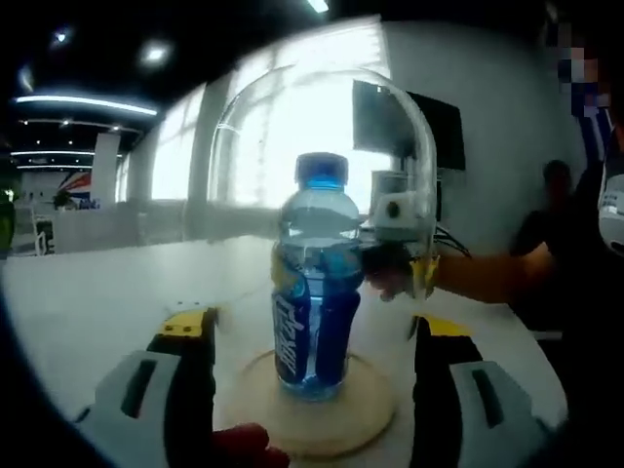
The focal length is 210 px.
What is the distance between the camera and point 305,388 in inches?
5.32

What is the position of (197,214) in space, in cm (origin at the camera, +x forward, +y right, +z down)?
(213.2, -138.9, -14.1)

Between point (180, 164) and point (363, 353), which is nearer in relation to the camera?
point (363, 353)

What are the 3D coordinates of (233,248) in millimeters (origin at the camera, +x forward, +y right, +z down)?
(849, -360, 92)

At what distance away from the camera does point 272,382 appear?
161 mm

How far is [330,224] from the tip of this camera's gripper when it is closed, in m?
0.053

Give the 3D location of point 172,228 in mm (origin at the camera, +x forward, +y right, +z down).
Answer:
(1694, -1435, 17)

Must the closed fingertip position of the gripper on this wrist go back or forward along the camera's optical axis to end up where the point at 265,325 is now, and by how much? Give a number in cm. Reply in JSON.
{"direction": "forward", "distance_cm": 17.1}

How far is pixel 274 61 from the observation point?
63.89 inches

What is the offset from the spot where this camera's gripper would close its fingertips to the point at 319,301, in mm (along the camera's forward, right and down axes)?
(1, 5, -3)

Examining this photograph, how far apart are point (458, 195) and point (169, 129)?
4.130m

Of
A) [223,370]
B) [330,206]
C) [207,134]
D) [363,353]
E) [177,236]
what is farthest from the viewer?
[207,134]

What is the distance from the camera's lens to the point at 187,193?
2.240 metres

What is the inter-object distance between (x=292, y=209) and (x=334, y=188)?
3.1 cm

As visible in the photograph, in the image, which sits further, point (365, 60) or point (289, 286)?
point (365, 60)

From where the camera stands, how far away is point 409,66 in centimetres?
104.9

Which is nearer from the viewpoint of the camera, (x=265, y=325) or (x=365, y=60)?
(x=265, y=325)

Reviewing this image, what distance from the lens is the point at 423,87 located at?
3.365 ft

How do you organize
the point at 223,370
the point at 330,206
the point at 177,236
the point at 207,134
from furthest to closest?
the point at 207,134 > the point at 177,236 > the point at 223,370 > the point at 330,206

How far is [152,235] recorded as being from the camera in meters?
1.552

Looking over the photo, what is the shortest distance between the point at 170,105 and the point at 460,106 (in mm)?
4305

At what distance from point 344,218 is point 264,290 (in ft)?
1.211

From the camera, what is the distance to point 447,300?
1.235ft

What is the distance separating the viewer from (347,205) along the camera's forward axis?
0.444ft

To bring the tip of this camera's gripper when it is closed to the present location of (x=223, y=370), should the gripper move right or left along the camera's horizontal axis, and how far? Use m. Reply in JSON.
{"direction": "left", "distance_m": 0.104}

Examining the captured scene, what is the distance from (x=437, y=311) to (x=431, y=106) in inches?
38.68

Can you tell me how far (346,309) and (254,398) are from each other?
129 mm
